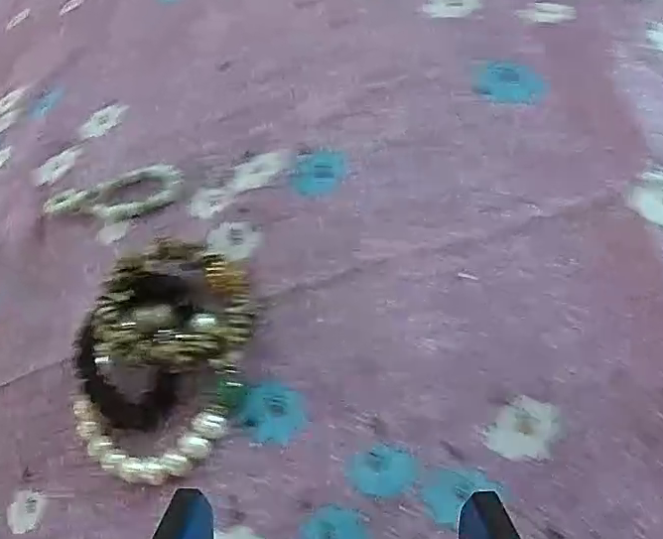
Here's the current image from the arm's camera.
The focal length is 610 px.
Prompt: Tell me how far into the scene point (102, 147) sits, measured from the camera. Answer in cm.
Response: 30.0 cm

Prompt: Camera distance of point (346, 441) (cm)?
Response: 18.2 cm

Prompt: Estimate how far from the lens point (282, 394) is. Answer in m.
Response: 0.197 m

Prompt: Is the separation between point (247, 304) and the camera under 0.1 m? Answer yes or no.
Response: no

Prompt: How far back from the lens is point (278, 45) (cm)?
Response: 29.6 cm

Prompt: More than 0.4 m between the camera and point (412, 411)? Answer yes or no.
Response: no

